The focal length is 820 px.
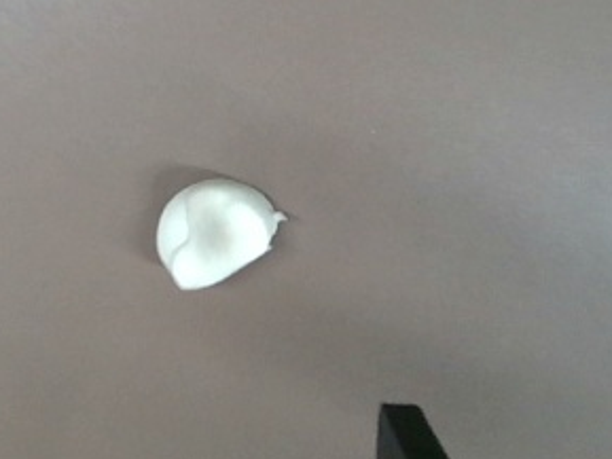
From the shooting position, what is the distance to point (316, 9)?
413 millimetres

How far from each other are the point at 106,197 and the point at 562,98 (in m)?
0.240

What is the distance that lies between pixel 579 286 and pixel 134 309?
235 millimetres

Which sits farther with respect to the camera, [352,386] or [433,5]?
[352,386]

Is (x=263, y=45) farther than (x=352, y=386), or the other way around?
(x=352, y=386)

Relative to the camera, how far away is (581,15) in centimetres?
43.1

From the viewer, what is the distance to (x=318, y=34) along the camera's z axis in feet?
1.363

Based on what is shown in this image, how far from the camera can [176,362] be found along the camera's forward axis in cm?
44.3

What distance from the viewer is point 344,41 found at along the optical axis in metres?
0.418

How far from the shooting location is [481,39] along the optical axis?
0.427m

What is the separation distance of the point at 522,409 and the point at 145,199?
232 millimetres

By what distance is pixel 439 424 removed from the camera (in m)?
0.468

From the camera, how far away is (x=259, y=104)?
0.419 meters

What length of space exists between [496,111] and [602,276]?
0.106 m

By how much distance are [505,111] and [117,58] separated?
0.201m

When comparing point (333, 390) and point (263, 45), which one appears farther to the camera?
point (333, 390)

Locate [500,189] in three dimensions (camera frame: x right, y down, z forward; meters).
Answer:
(0.099, -0.022, 0.445)

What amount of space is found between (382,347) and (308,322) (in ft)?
0.138

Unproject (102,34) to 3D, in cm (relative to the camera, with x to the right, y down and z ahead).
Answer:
(-10.3, -9.9, 40.1)

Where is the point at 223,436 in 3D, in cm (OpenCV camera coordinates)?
(-4.6, 11.1, 45.5)

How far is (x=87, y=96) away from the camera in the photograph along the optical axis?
406 mm
